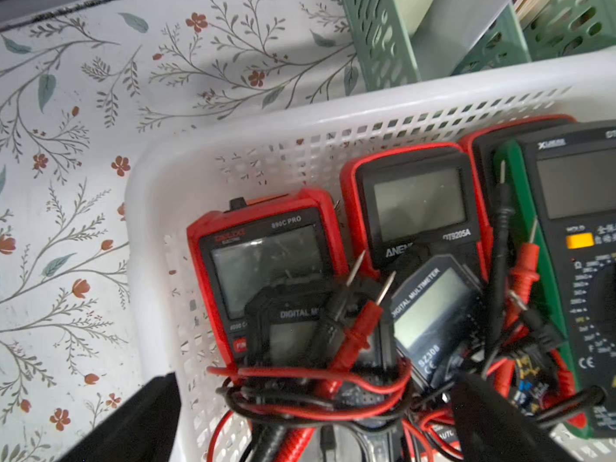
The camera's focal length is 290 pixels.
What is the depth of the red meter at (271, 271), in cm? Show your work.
Physical size ~ 8.0 cm
Opposite edges: (201, 292), (343, 251)
Size in pixels = sqrt((343 - 201)**2 + (292 - 251)**2) = 148 px
Distance = focal length * physical size / size in pixels = 290 * 8.0 / 148 = 15.7 cm
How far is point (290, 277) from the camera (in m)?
0.15
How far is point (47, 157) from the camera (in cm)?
26.5
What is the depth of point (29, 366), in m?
0.25
